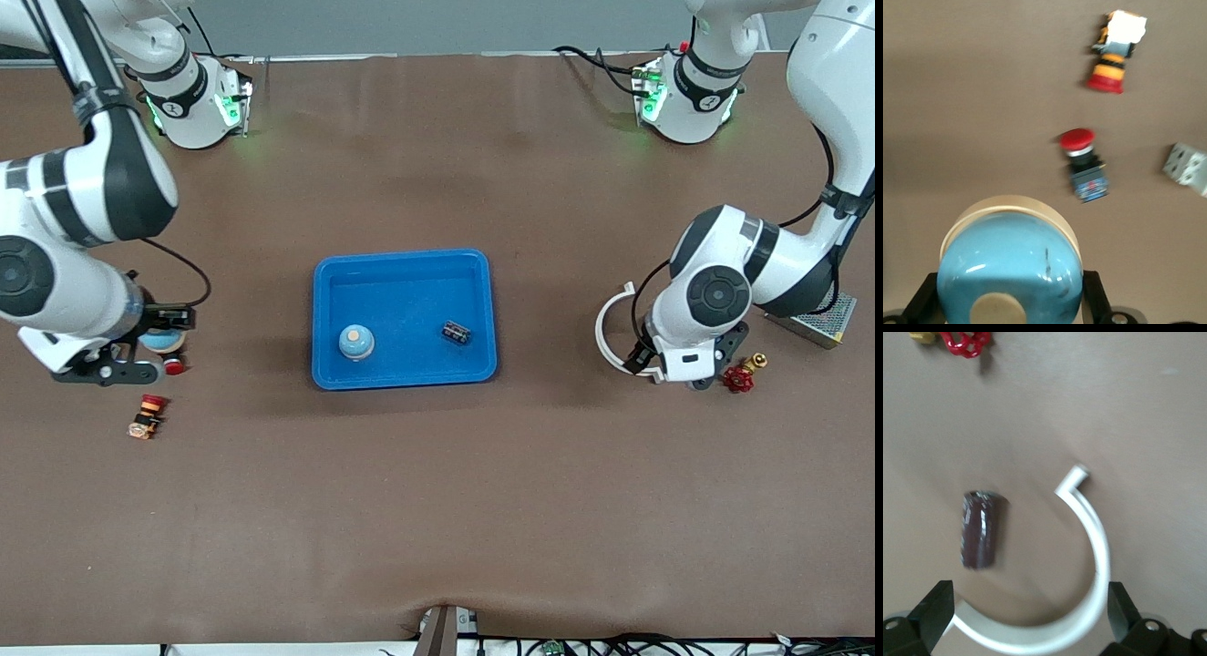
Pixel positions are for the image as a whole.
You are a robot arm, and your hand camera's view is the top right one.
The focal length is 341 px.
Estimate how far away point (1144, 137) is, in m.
0.399
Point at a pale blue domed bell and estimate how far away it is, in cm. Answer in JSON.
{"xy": [1009, 285], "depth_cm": 11.6}
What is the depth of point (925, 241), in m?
0.412
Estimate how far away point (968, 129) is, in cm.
37.0
